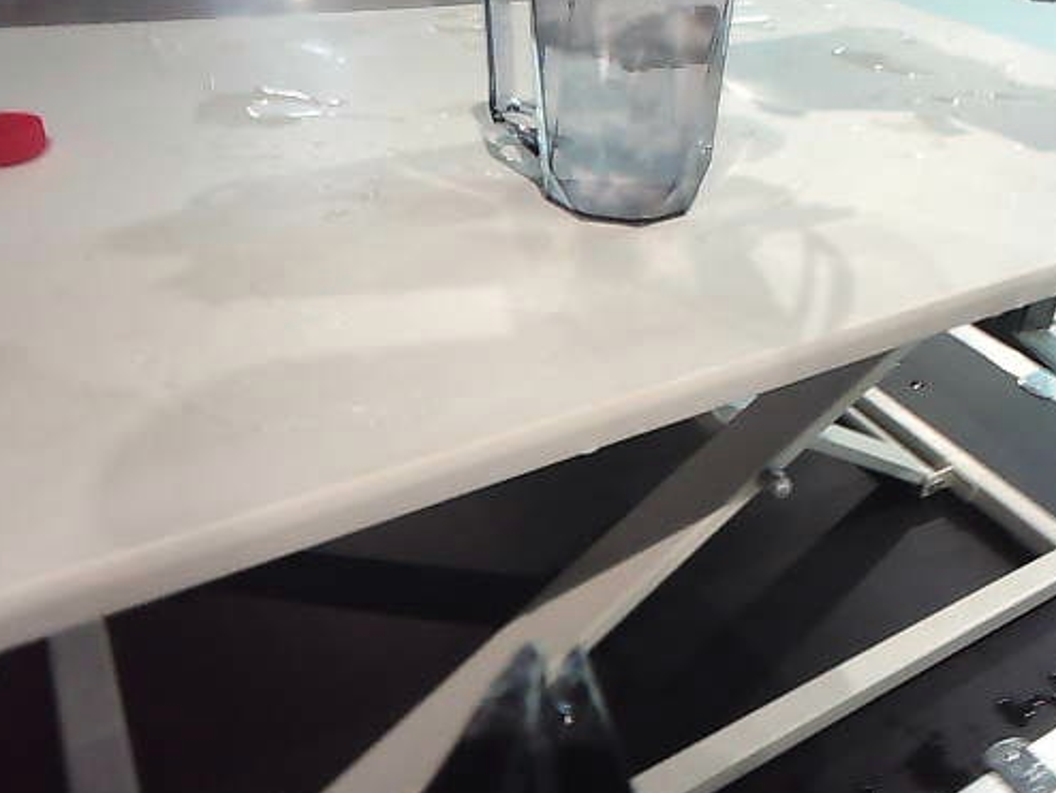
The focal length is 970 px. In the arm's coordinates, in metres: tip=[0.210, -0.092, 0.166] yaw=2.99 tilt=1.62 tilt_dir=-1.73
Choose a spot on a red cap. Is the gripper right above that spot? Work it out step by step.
Red cap: pixel (1, 137)
Spot straight below the gripper: below the picture
Gap right in the picture: about -0.247 m
Gap up in the picture: about 0.305 m
Picture right, in the arm's axes = (cos(yaw), sin(yaw)) = (cos(2.99), sin(2.99)) = (-0.989, 0.151)
Picture up, in the arm's axes = (-sin(yaw), cos(yaw)) = (-0.151, -0.989)
Move = gap right * picture right + gap up * picture up = -0.247 * (-0.989, 0.151) + 0.305 * (-0.151, -0.989) = (0.198, -0.339) m
Goal = tip + move = (0.210, -0.092) + (0.198, -0.339) = (0.408, -0.431) m
Length of the move = sqrt(0.198^2 + (-0.339)^2) = 0.393 m
Lined up (within 0.02 m)? 0.393 >= 0.02, so no
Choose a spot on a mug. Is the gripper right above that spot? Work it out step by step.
Mug: pixel (627, 82)
Spot straight below the gripper: below the picture
Gap right in the picture: about 0.002 m
Gap up in the picture: about 0.288 m
Picture right, in the arm's axes = (cos(yaw), sin(yaw)) = (cos(2.99), sin(2.99)) = (-0.989, 0.151)
Picture up, in the arm's axes = (-sin(yaw), cos(yaw)) = (-0.151, -0.989)
Move = gap right * picture right + gap up * picture up = 0.002 * (-0.989, 0.151) + 0.288 * (-0.151, -0.989) = (-0.045, -0.285) m
Goal = tip + move = (0.210, -0.092) + (-0.045, -0.285) = (0.165, -0.377) m
Length of the move = sqrt((-0.045)^2 + (-0.285)^2) = 0.289 m
Lined up (within 0.02 m)? 0.289 >= 0.02, so no
